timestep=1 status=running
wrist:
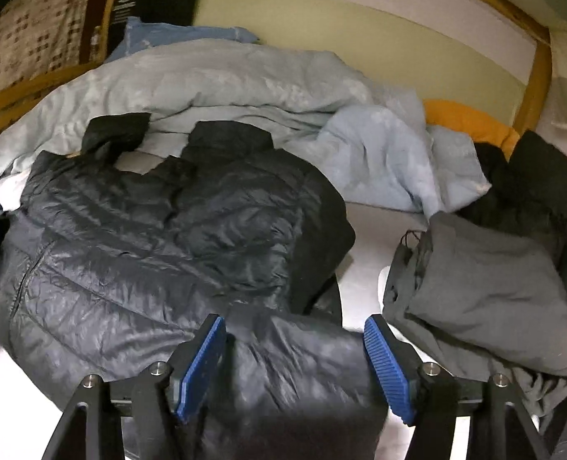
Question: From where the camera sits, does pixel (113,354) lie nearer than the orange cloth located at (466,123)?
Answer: Yes.

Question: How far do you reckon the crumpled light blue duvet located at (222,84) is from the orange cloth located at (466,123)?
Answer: ~767 mm.

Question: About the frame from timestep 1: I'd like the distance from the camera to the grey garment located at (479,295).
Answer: ~198 mm.

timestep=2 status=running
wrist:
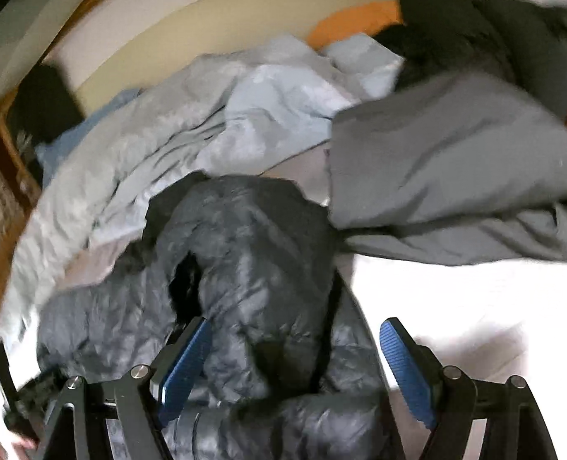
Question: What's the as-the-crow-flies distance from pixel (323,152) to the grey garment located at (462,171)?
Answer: ~301 mm.

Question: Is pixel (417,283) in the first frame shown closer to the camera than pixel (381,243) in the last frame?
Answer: No.

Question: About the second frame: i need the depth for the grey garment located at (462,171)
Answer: ~149 mm.

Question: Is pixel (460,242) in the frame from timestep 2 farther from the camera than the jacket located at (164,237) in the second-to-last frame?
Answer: No.

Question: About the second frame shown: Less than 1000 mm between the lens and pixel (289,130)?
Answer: Yes.

